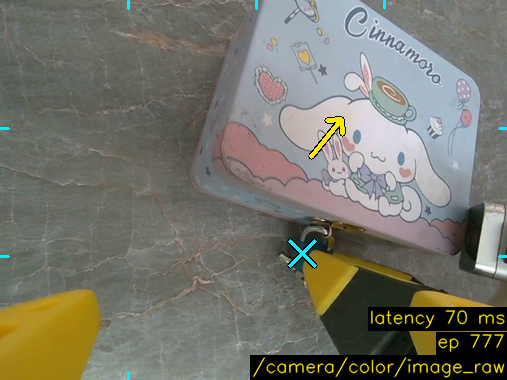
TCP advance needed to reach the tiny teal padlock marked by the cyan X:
10.3 cm.
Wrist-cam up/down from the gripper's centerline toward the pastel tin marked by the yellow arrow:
Up.
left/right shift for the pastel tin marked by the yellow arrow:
4.7 cm to the right.
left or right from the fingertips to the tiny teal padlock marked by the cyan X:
Right.
